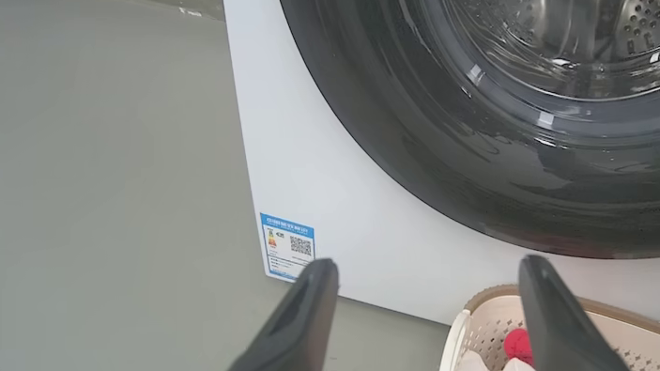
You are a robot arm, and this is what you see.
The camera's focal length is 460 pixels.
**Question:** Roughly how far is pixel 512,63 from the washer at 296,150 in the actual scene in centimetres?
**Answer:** 22.7 centimeters

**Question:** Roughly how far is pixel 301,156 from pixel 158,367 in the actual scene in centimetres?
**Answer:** 28.3 centimeters

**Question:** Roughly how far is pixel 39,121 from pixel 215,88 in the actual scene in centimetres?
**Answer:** 28.2 centimeters

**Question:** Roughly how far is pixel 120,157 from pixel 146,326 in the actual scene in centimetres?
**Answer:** 31.7 centimeters

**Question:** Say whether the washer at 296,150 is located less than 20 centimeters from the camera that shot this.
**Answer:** no

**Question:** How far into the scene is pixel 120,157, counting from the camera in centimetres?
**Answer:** 79.0 centimeters

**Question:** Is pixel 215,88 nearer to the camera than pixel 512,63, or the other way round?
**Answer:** pixel 512,63

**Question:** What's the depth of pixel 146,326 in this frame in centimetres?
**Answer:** 57.3 centimeters

